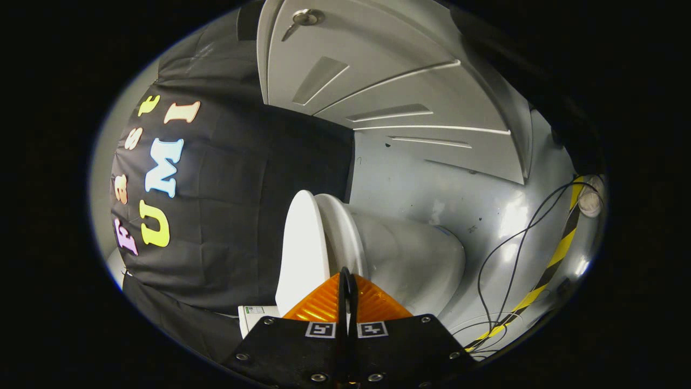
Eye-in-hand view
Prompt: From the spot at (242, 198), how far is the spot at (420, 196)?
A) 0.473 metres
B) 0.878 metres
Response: B) 0.878 metres

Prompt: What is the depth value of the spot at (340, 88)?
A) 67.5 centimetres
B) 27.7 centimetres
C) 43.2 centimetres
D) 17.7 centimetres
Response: D) 17.7 centimetres

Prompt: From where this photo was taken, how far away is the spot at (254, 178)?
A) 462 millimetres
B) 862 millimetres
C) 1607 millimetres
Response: B) 862 millimetres

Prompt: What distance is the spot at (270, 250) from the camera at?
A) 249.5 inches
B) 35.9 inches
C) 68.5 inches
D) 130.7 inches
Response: B) 35.9 inches

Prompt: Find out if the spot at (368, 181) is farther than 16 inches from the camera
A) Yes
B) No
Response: A) Yes

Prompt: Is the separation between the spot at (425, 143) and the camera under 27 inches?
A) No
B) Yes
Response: B) Yes

